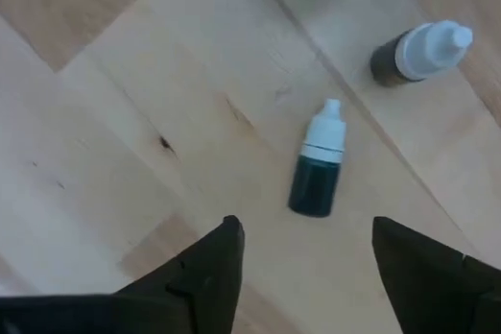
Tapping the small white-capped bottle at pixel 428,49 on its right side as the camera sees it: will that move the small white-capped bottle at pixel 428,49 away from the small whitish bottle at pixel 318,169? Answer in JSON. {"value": "no"}
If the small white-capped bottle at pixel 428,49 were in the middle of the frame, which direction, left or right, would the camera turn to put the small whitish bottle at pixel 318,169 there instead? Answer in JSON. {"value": "left"}
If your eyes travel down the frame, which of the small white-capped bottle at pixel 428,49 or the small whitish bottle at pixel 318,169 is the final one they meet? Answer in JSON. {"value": "the small whitish bottle"}
